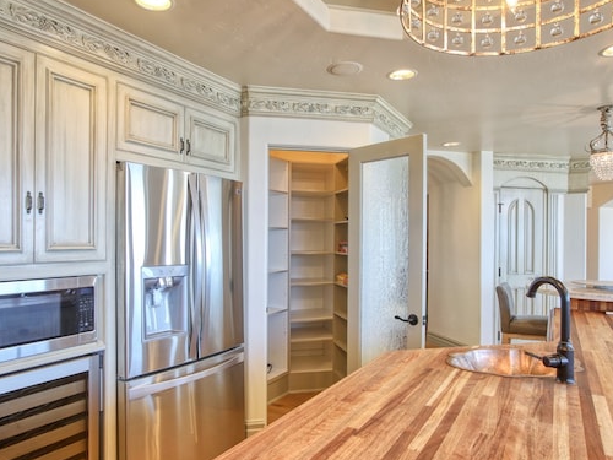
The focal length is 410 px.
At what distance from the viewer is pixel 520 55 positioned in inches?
92.1

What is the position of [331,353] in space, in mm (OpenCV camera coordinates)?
(235, 1185, 3916)

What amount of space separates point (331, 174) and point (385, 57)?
5.71 ft

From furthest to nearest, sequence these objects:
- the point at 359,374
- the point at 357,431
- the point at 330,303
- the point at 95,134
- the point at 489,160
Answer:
the point at 489,160, the point at 330,303, the point at 95,134, the point at 359,374, the point at 357,431

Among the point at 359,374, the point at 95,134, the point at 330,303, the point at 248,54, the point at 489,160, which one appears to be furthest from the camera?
the point at 489,160

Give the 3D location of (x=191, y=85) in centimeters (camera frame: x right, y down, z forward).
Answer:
(-68, -86, 239)

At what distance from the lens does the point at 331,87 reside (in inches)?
108

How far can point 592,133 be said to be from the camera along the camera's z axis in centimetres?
417

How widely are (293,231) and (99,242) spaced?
2.25 m

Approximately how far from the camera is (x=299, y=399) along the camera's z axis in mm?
3576

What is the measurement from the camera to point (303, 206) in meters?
3.99

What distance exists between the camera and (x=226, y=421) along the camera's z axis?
2.47 metres

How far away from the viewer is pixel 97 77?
1896mm

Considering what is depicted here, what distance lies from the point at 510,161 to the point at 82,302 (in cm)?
522

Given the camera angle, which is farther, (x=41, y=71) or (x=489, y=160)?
(x=489, y=160)

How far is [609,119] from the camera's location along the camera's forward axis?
3625mm

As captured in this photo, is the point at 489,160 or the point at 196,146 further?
the point at 489,160

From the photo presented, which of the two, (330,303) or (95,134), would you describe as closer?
(95,134)

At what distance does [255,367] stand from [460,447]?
194 cm

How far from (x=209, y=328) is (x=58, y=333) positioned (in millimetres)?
827

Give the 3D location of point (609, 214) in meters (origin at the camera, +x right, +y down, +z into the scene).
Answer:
(5.83, -0.30, 8.26)

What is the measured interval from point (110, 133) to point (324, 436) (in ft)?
5.49

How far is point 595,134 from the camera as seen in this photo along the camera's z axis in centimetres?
422
